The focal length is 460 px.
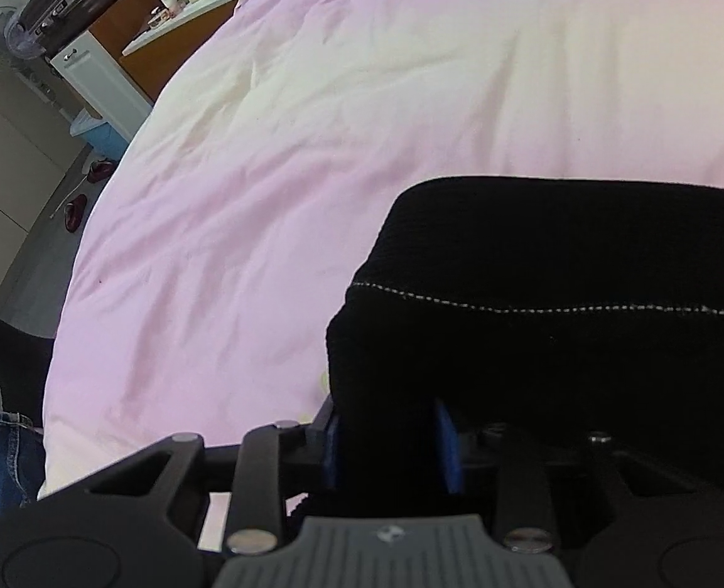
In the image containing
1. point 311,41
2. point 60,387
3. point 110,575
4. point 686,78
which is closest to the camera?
point 110,575

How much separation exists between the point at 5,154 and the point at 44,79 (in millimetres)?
533

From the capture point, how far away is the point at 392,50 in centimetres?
40.0

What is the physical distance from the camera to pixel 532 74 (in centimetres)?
31.0

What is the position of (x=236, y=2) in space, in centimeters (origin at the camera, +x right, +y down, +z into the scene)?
(-35.2, -78.4, 106.0)

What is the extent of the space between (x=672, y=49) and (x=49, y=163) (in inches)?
129.99

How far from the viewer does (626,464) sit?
0.252 feet

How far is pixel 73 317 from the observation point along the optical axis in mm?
426

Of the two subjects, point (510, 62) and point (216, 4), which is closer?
point (510, 62)

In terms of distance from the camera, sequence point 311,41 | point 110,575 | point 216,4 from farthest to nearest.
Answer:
point 216,4 → point 311,41 → point 110,575

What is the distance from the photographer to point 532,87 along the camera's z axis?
0.305 metres

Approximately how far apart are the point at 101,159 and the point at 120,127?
0.917 m

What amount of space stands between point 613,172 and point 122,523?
0.954ft

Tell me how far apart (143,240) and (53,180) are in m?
2.935

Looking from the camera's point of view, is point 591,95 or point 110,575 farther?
point 591,95

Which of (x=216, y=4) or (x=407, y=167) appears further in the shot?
(x=216, y=4)

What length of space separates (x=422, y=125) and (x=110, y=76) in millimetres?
1691

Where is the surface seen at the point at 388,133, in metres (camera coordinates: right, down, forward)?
(0.019, -0.122, 0.342)

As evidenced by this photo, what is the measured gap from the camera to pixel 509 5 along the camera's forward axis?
0.362m

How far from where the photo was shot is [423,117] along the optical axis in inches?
13.16

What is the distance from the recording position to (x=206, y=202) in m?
0.397

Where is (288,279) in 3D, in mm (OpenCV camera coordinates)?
(-50, -10, 320)

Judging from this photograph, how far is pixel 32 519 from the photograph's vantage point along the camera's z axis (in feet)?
0.172
